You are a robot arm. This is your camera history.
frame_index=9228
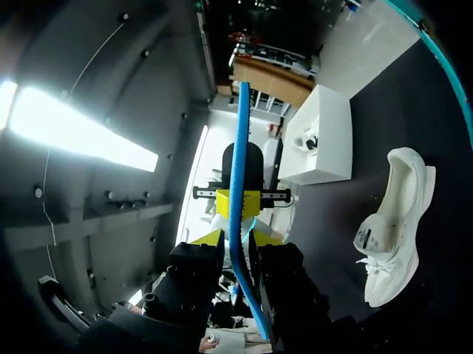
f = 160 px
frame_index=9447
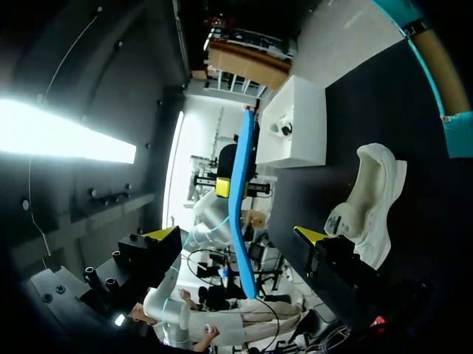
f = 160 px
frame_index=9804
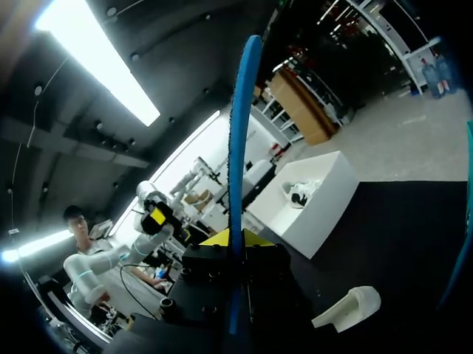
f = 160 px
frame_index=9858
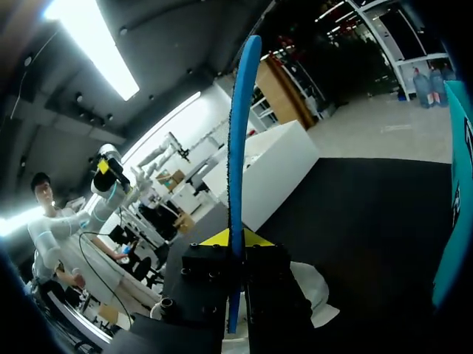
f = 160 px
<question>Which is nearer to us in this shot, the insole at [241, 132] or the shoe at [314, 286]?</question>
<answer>That's the insole.</answer>
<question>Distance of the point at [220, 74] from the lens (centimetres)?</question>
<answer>The depth is 450 centimeters.</answer>
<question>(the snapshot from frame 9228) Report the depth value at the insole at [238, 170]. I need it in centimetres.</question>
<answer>The insole at [238, 170] sits about 10 centimeters away.</answer>
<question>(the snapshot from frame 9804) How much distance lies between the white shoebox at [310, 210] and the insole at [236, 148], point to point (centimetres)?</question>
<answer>35 centimeters or so.</answer>
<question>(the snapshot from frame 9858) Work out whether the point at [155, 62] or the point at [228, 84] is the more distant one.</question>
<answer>The farther one is the point at [228, 84].</answer>
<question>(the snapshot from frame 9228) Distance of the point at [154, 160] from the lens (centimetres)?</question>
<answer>Estimated at 228 centimeters.</answer>
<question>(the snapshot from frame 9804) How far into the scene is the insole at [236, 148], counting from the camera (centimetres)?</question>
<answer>Depth: 8 centimeters.</answer>
